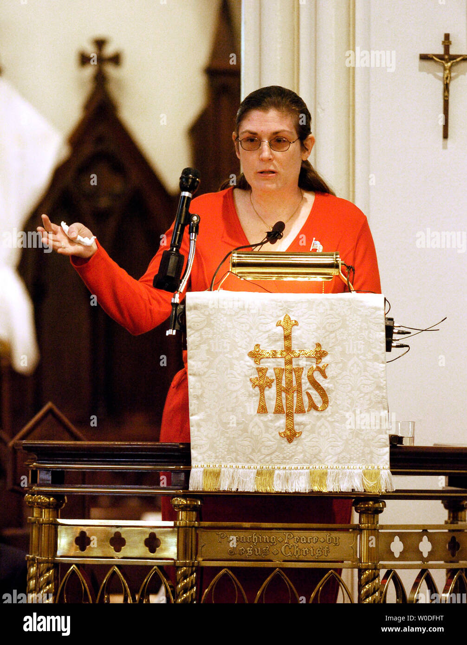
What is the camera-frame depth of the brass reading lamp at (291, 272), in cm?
526.2
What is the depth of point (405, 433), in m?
5.852
